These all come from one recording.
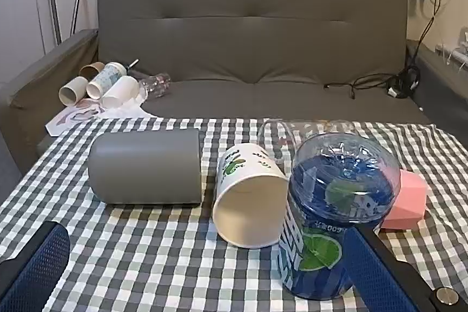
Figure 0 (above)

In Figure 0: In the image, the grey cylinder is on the left.
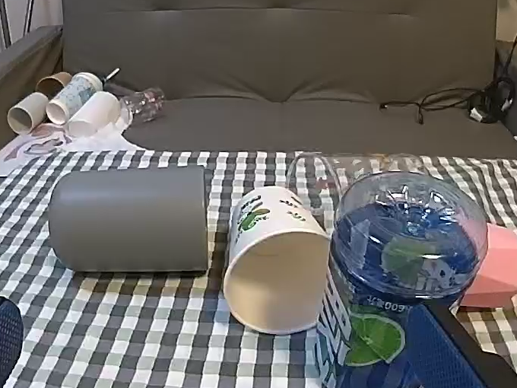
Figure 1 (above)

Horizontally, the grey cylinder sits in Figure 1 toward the left.
